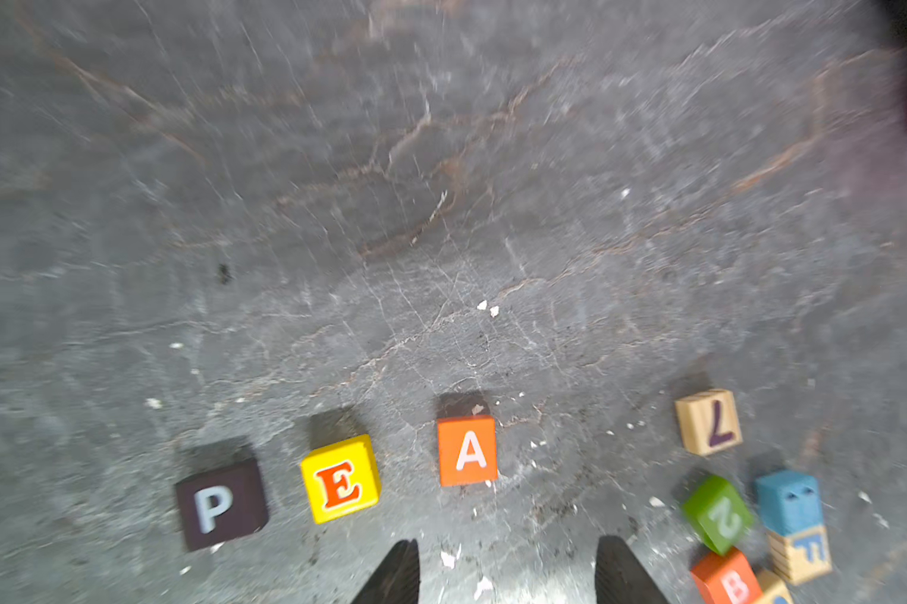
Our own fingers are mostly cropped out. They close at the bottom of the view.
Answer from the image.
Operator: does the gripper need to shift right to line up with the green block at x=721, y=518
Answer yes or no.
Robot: yes
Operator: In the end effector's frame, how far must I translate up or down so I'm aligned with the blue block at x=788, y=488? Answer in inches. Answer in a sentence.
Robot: The gripper's vertical error to the blue block at x=788, y=488, expressed in its own frame, is 3.8 inches down.
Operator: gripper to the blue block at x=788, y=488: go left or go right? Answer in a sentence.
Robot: For alignment with the blue block at x=788, y=488, the direction of travel is right.
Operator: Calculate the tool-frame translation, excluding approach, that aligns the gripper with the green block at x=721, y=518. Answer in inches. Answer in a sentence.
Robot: In the end effector's frame, pointing the fingers straight at the green block at x=721, y=518 calls for a shift of 4.9 inches right and 4.1 inches down.
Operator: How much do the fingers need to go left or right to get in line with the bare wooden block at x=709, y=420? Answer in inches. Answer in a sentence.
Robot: To line the gripper up with the bare wooden block at x=709, y=420, it needs to move 4.7 inches right.
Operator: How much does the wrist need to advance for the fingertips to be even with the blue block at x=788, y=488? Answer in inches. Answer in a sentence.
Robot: Depth-wise, along the approach, the blue block at x=788, y=488 lies in front of the fingers by 4.5 inches.
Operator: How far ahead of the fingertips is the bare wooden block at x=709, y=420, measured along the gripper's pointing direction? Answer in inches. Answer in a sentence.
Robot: The forward offset of the bare wooden block at x=709, y=420 from the gripper's fingertips along the gripper's pointing direction is 5.0 inches.
